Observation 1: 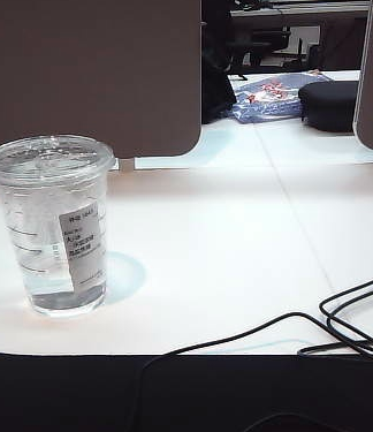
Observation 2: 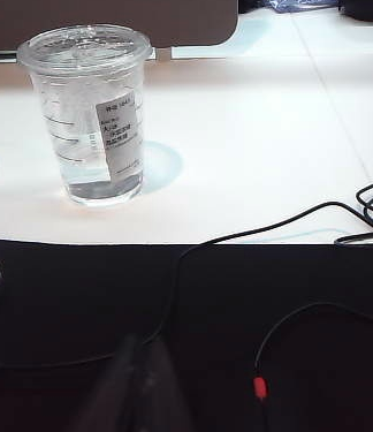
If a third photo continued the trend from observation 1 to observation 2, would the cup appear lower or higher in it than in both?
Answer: higher
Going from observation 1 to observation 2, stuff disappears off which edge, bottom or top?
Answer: top
